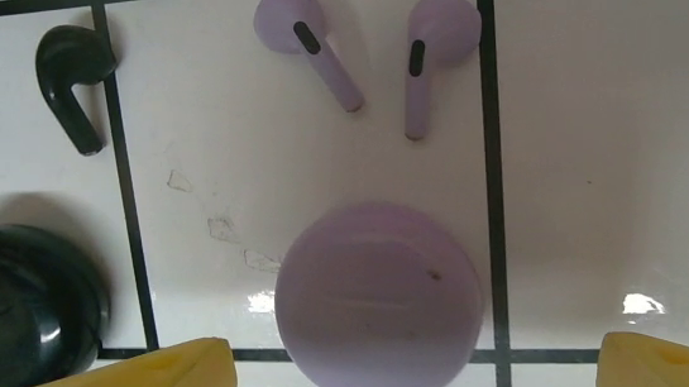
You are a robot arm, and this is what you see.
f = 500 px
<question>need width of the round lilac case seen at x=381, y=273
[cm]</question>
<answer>Approximately 4.9 centimeters.</answer>
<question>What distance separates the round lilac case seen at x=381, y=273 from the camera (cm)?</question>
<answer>Approximately 11.1 centimeters.</answer>
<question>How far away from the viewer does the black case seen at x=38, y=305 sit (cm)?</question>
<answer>Approximately 12.8 centimeters.</answer>
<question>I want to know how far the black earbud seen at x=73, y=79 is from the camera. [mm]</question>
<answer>Approximately 125 millimeters.</answer>
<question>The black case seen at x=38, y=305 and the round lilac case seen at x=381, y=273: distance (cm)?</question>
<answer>Approximately 9.2 centimeters.</answer>
